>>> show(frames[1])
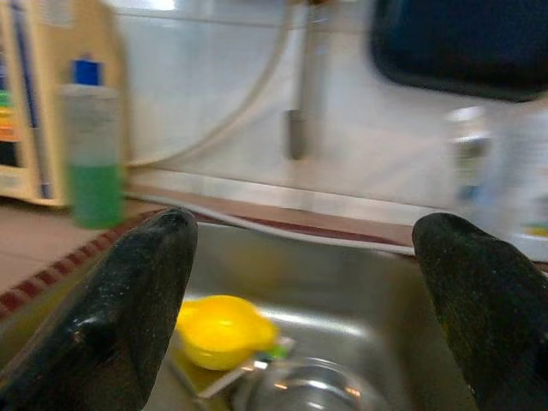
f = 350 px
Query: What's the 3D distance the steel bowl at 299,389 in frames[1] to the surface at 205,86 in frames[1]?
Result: 45.9 cm
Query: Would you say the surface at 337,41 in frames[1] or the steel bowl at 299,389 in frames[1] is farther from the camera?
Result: the surface at 337,41 in frames[1]
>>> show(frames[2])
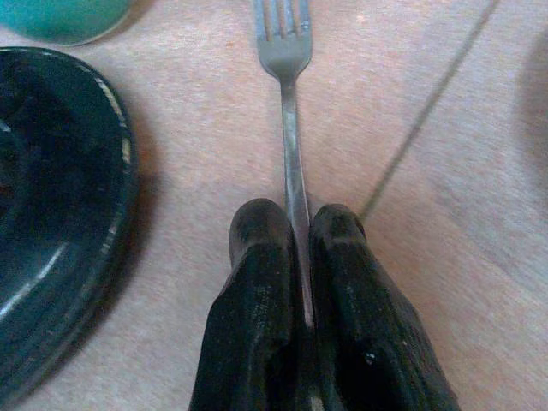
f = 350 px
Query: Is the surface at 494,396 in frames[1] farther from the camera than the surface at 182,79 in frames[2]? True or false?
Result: false
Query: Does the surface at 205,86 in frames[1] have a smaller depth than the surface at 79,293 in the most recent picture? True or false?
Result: false
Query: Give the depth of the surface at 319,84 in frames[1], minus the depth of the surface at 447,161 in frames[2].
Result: 40.9 cm
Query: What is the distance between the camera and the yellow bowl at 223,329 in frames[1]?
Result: 47.0 cm
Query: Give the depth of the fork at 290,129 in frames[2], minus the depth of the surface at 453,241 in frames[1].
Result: 3.9 cm
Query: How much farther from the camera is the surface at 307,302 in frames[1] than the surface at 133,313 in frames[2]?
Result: 41.8 cm
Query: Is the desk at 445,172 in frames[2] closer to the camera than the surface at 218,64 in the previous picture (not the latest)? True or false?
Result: true
